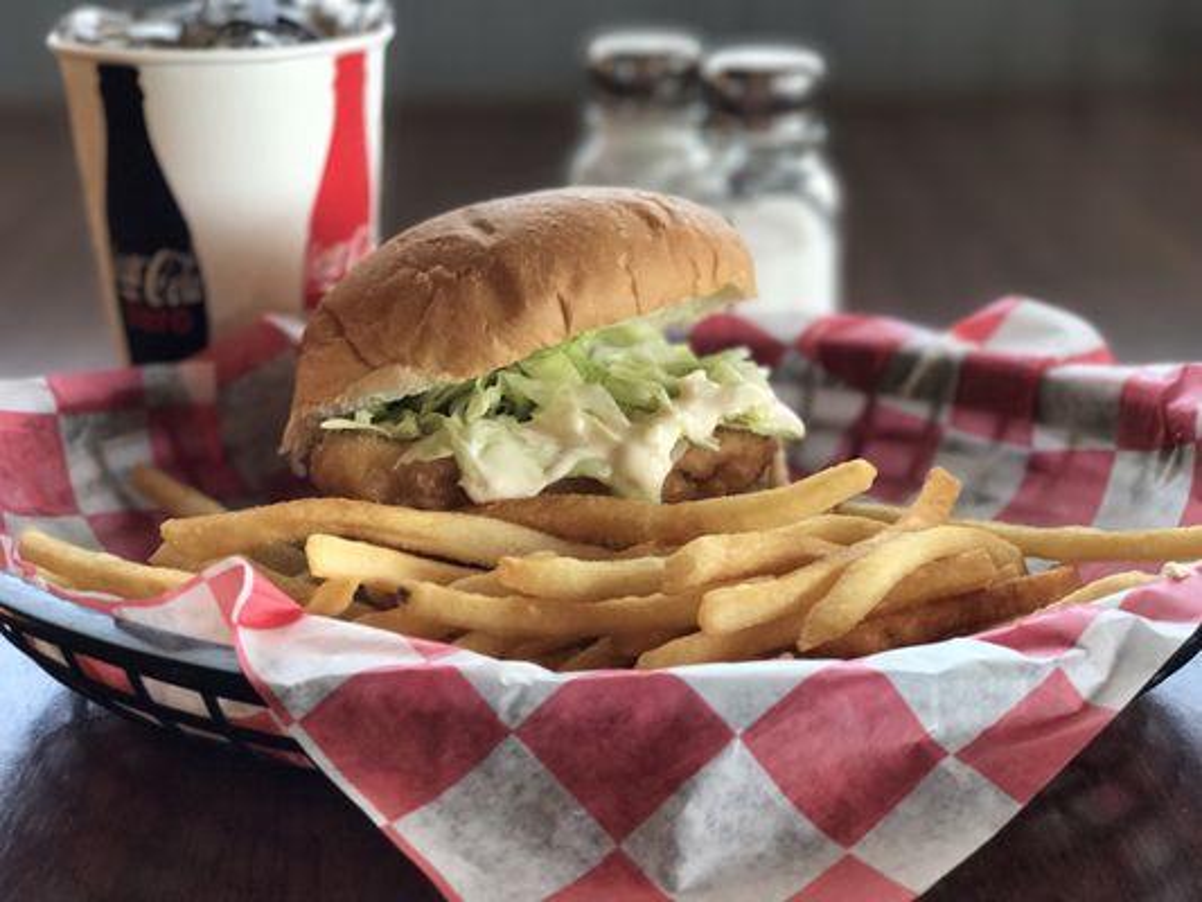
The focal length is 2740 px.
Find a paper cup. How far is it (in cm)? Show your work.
Location: (224, 179)
Edges: (102, 273), (391, 34)
Apparent span = √((391 - 102)² + (273 - 34)²) = 375 px
Physical span ≈ 10.0 cm
Depth = focal length × physical span / apparent span = 2740 × 10.0 / 375 = 73.1 cm
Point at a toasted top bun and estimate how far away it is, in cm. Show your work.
Location: (504, 292)
Edges: (301, 359), (720, 219)
Apparent span = √((720 - 301)² + (359 - 219)²) = 442 px
Physical span ≈ 10.2 cm
Depth = focal length × physical span / apparent span = 2740 × 10.2 / 442 = 63.2 cm
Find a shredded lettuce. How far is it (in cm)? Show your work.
Location: (585, 416)
Edges: (323, 425), (770, 393)
Apparent span = √((770 - 323)² + (425 - 393)²) = 448 px
Physical span ≈ 10.5 cm
Depth = focal length × physical span / apparent span = 2740 × 10.5 / 448 = 64.2 cm
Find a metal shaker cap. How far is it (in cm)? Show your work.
Location: (763, 77)
Edges: (704, 82), (824, 73)
Apparent span = √((824 - 704)² + (82 - 73)²) = 120 px
Physical span ≈ 3.9 cm
Depth = focal length × physical span / apparent span = 2740 × 3.9 / 120 = 89.0 cm
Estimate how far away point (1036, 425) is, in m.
0.71
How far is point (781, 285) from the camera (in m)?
0.89
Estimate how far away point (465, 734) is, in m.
0.52
